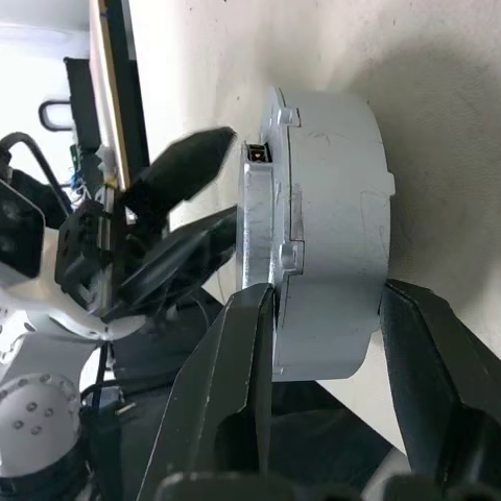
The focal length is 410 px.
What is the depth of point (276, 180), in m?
0.10
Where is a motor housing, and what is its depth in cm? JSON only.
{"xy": [314, 229], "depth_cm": 8.9}
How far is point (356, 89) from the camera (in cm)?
13.9
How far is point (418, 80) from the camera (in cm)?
11.4
